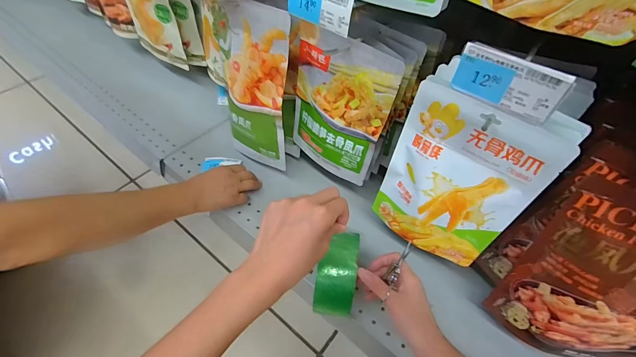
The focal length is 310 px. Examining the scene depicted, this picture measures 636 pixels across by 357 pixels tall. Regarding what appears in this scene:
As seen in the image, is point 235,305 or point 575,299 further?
point 575,299

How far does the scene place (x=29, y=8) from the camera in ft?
3.391

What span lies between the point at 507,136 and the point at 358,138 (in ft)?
0.689

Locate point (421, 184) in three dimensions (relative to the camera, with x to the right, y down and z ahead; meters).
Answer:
(0.139, 0.008, 0.417)

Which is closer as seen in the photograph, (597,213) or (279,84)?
(597,213)

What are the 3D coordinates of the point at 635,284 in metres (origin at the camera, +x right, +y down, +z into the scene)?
(0.319, 0.106, 0.310)

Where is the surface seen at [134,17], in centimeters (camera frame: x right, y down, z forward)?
(-45.0, -39.6, 75.9)

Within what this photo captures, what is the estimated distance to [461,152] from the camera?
36.8 cm

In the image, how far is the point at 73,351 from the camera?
1.875 feet

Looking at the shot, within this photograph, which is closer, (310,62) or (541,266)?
(541,266)

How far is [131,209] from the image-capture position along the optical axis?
0.423m

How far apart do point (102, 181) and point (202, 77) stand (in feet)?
1.358

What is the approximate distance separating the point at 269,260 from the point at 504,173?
27.9 cm

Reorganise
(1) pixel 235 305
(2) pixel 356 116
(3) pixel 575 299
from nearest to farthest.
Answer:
(1) pixel 235 305, (3) pixel 575 299, (2) pixel 356 116

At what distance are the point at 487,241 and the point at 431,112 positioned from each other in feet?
0.636

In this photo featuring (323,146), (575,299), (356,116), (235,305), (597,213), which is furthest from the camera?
(323,146)

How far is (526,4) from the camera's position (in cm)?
28.4

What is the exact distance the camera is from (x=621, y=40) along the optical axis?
273mm

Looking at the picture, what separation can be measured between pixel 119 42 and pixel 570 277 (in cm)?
118.6

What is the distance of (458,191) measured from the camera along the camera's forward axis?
0.392 m

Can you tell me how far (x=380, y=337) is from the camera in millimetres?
466

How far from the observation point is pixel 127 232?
42.9cm

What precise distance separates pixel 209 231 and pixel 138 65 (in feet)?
1.685
